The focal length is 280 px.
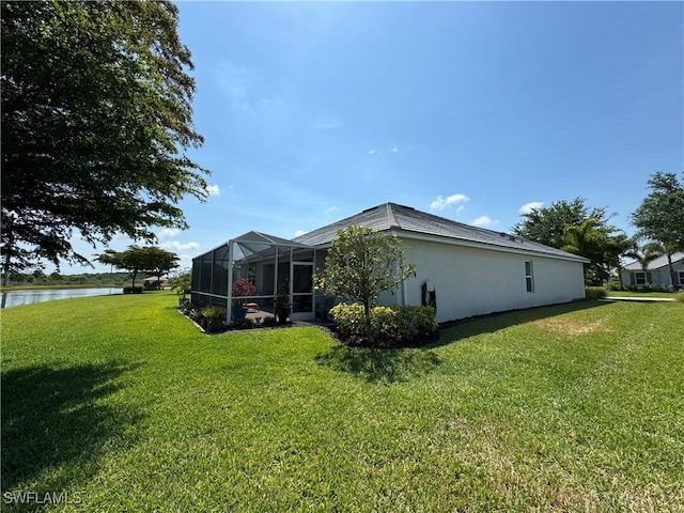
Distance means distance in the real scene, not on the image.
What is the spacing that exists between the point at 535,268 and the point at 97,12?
744 inches

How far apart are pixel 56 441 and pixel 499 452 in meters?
4.63

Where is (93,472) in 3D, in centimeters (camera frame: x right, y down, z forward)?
(-224, 195, 256)

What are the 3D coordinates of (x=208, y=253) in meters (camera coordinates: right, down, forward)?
(-6.11, -0.12, 13.06)

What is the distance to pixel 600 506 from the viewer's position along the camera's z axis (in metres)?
2.14

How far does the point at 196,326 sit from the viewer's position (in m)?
10.2

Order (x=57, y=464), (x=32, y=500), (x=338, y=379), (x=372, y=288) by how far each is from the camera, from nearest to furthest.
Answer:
1. (x=32, y=500)
2. (x=57, y=464)
3. (x=338, y=379)
4. (x=372, y=288)

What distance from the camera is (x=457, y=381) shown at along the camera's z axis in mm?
4633

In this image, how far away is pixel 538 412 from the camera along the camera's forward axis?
3570mm

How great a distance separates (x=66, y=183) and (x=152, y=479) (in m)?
5.14

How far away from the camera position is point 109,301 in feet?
72.2

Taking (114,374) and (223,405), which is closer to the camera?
(223,405)

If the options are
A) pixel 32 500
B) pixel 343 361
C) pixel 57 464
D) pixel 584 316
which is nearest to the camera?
pixel 32 500

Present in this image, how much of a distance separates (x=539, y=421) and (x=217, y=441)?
365cm

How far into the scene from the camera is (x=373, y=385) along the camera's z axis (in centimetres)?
454

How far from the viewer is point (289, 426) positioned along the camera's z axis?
3.29m

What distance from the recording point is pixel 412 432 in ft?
10.4

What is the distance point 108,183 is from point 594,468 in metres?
7.75

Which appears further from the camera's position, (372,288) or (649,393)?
(372,288)

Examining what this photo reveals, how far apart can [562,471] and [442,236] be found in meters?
8.04

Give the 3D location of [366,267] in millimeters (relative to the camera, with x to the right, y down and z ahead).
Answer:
(611, 285, 7230)

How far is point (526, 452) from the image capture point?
9.13ft

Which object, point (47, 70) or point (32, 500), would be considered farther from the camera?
point (47, 70)
